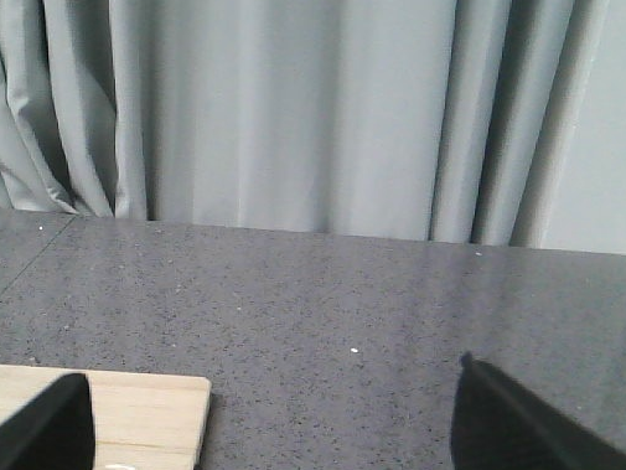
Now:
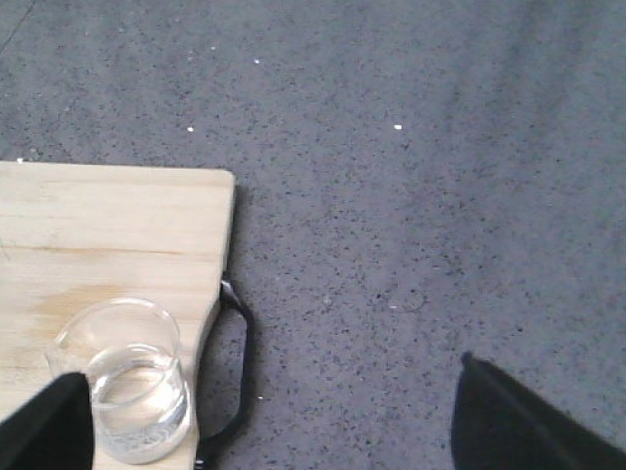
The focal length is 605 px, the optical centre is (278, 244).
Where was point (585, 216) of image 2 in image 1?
hidden
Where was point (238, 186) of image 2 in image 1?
[213, 394]
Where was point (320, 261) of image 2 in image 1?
[284, 460]
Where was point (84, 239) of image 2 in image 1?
hidden
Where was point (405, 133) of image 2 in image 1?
[361, 355]
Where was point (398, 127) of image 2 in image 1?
[354, 350]
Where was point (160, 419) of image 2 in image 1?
out of view
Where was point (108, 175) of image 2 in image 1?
[98, 378]
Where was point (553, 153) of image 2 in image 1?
hidden
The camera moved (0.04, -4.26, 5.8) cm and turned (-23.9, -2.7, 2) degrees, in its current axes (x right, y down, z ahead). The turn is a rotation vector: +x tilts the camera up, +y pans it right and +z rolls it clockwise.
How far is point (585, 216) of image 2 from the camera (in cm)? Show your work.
In image 1: hidden, so can't triangulate
Depth: about 39.0 cm
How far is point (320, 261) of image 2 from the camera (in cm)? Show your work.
In image 1: (284, 460)
Lens distortion: small
Without the rotation = (284, 460) rotated by (23.9, 2.7, -2) degrees = (315, 198)
Disparity in y = 198 - 261 = -63 px
Pixels from centre = 198 - 244 = -46 px
Depth = (focal length * move down - pixels from centre * move ahead) / disparity = (605 * (-4.26) - (-46) * 5.8) / (-63) = (-2577.3 - (-266.8)) / (-63) = -2310.5 / (-63) = 36.7 cm
